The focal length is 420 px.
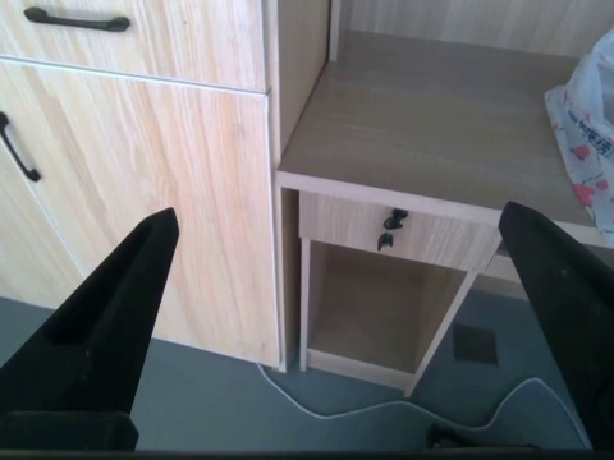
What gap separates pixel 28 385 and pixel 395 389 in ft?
3.67

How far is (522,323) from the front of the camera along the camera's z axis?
1.19 metres

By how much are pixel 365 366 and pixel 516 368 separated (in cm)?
42.0

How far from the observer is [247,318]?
905 mm

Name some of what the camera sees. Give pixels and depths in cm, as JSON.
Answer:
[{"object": "pale wood cabinet", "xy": [145, 153], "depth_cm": 61.8}]

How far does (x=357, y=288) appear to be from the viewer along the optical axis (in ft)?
3.75

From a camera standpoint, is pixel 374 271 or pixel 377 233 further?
pixel 374 271

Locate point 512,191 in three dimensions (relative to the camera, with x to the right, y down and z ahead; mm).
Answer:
(273, -51, 562)

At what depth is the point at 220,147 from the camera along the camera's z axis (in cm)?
57.1

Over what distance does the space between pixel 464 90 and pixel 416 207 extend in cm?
29.1

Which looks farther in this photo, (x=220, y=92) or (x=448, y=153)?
(x=448, y=153)

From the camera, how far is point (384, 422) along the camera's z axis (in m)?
1.03

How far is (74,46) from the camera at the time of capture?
1.685 feet

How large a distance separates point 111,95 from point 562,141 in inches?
24.83

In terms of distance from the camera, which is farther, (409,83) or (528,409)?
(528,409)

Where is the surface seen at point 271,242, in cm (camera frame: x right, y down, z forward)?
(-5.8, 2.1, 69.1)

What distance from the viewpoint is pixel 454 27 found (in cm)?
81.3

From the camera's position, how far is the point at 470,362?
112.3 centimetres
